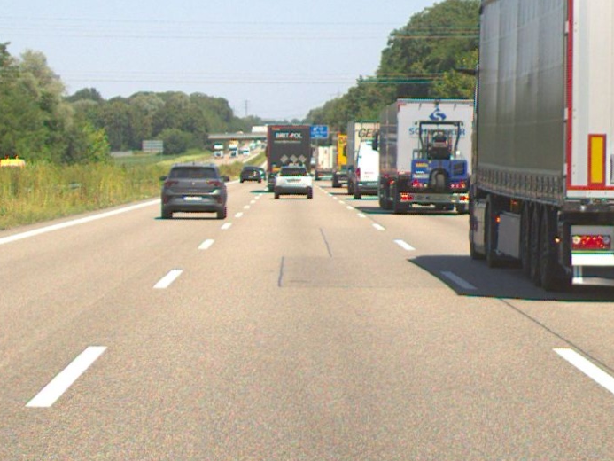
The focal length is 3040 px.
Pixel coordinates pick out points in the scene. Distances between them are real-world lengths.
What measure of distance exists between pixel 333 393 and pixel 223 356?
3965 millimetres

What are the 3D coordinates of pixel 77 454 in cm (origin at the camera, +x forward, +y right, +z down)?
(1575, -119, 115)

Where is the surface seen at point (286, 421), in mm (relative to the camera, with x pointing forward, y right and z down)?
(17732, -122, 1109)

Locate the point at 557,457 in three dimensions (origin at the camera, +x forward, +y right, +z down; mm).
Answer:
(15676, 1295, 1165)

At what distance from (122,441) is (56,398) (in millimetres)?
2792

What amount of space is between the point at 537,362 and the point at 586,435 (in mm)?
5962

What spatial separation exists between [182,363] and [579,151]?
12880 mm

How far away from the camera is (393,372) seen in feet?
70.9

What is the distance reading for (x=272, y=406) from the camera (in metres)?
18.7

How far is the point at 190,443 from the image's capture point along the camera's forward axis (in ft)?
53.6

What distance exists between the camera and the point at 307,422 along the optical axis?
17.6m

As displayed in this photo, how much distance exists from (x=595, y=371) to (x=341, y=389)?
8.36ft

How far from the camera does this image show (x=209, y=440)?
1655 cm

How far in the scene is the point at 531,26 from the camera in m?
32.0

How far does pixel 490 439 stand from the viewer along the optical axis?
16.7 meters

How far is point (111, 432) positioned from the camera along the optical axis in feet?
55.6

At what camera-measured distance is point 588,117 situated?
105ft
